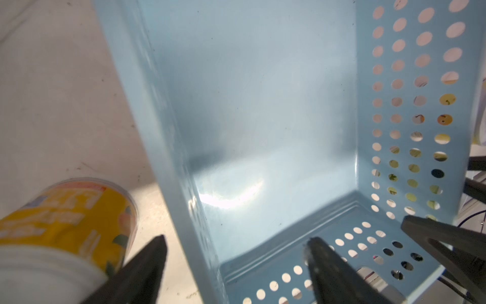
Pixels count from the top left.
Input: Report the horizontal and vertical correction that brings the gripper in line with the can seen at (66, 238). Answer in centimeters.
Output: Just 7.3cm left and 2.5cm up.
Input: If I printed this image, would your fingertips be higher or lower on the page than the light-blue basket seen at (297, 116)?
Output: The fingertips are lower in the image.
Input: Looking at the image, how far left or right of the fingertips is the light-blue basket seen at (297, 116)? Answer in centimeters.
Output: About 5.7cm right.
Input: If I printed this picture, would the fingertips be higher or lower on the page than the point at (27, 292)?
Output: The fingertips are higher in the picture.
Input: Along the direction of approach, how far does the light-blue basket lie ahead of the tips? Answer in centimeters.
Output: Roughly 9.8cm.
